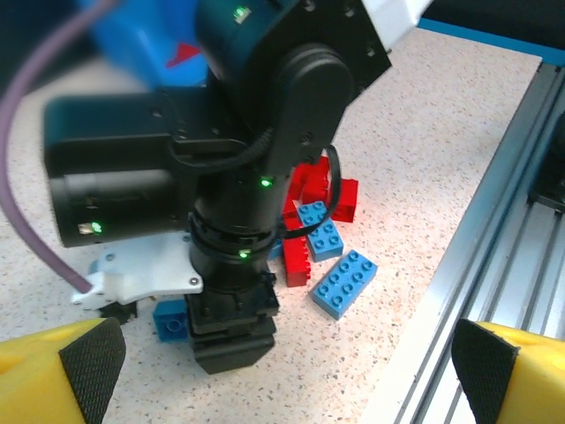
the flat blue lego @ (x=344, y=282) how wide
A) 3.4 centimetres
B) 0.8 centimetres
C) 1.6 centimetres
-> A) 3.4 centimetres
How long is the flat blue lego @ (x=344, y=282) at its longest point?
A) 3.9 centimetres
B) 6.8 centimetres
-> B) 6.8 centimetres
